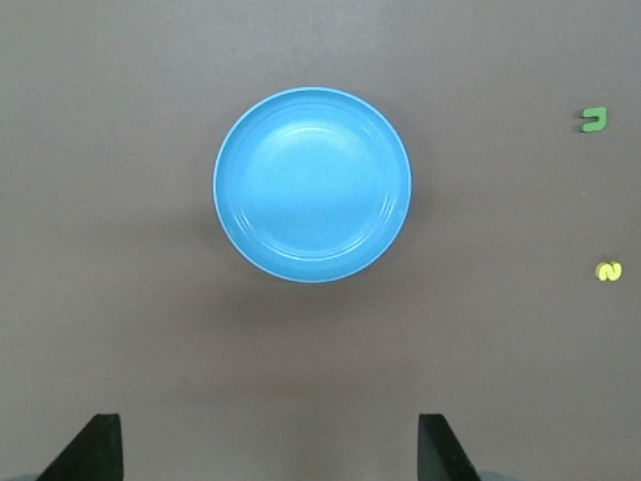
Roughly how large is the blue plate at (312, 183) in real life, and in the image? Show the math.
True size ≈ 19.6 cm
Edges: (213, 184), (410, 184)
Size in the image = 410 − 213 = 197 px
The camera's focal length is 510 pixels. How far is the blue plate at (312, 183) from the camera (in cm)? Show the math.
Distance from the camera = focal length × true size / size in the image = 510 × 19.6 / 197 = 50.7 cm
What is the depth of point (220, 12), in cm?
48.3
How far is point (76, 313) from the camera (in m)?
0.56
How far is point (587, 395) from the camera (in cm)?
59.6
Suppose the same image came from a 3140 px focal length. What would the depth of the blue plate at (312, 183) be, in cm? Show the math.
Distance from the camera = focal length × true size / size in the image = 3140 × 19.6 / 197 = 312.4 cm
